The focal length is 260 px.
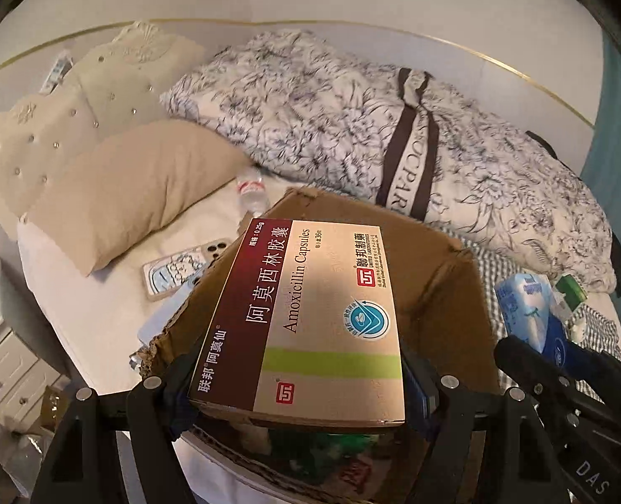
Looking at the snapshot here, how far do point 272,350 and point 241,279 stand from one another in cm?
3.4

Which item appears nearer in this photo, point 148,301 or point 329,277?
point 329,277

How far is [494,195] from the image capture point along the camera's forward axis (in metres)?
0.47

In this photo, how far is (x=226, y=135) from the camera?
55.3cm

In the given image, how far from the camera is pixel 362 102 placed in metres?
0.52

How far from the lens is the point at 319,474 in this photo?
172 millimetres

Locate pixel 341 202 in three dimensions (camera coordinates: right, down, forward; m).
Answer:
(0.035, -0.055, 0.285)

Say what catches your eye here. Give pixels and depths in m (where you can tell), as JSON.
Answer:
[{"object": "water bottle", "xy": [251, 193]}, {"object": "open cardboard box", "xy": [444, 295], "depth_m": 0.279}, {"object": "tissue pack", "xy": [527, 312]}, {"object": "beige pillow", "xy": [134, 195], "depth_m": 0.368}, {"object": "floral duvet", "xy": [352, 116], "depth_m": 0.535}, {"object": "phone", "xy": [180, 270], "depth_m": 0.355}]

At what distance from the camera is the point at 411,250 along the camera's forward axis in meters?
0.29

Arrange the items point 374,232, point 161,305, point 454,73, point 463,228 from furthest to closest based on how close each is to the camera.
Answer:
point 454,73, point 463,228, point 161,305, point 374,232

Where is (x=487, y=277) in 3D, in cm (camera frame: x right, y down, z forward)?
(36.3, 4.8, 43.5)

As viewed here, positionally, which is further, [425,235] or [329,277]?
[425,235]

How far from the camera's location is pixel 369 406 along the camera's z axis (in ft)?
0.22

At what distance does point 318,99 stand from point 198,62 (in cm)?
76.6

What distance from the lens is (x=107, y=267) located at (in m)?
0.33

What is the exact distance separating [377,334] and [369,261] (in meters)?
0.04

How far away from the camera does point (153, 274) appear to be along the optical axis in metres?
0.34
